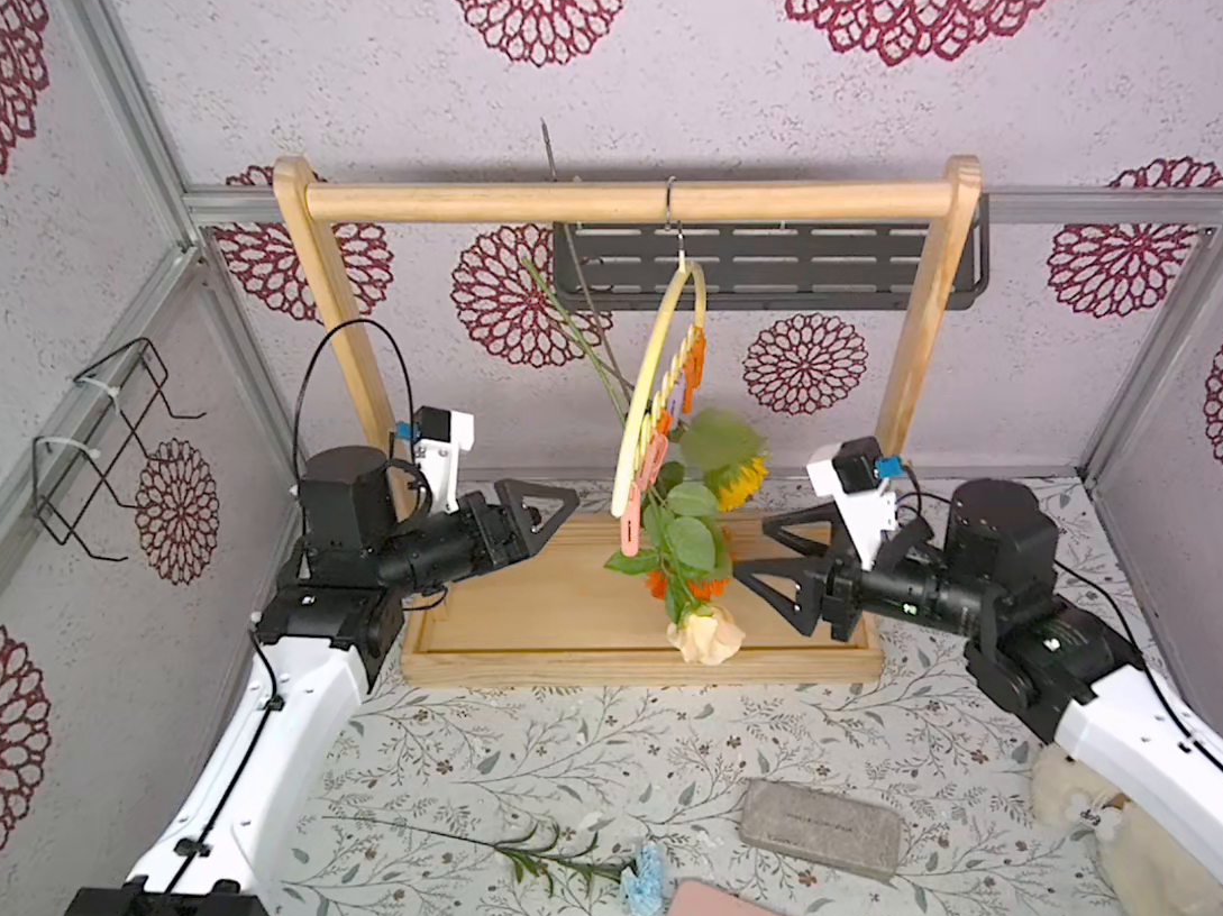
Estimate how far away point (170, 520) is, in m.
0.964
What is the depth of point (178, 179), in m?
0.918
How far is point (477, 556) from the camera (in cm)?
69.2
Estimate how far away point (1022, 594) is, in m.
0.560
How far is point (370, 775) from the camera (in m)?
0.943
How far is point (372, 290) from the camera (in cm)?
104.7
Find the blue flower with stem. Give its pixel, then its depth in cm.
(644, 868), 82.2 cm
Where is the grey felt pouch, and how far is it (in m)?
(840, 832), 0.867 m
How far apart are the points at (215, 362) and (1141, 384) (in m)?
1.220
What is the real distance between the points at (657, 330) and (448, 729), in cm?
56.0
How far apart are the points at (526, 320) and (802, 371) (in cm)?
38.2
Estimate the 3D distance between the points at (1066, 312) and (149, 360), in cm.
108.0
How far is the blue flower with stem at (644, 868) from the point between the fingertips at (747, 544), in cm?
35.5
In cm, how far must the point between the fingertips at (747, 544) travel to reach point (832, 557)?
9.1
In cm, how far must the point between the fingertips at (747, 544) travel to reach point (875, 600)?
11.6
